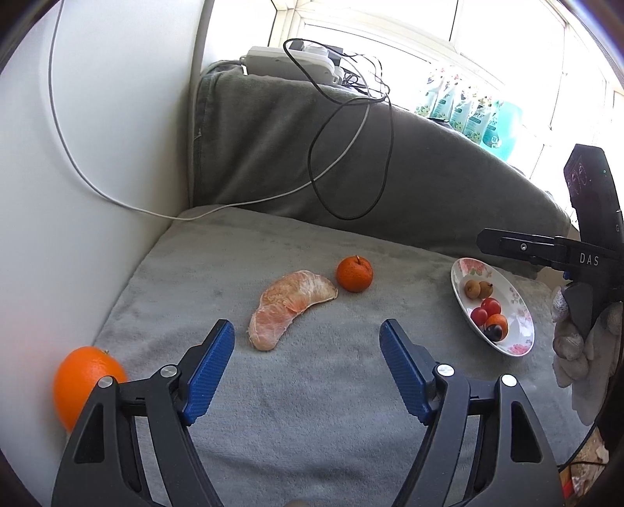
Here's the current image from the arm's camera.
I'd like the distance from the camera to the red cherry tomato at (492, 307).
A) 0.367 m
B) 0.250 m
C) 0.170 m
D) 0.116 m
B)

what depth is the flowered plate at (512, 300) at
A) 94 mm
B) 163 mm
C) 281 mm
C)

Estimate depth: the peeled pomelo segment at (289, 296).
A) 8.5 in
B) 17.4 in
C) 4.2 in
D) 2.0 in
A)

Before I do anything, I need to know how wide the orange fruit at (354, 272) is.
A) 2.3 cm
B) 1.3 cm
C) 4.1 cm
C)

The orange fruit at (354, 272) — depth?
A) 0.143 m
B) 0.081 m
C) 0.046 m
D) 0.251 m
D)

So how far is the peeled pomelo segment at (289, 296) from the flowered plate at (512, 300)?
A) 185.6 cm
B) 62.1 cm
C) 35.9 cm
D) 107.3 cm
C)

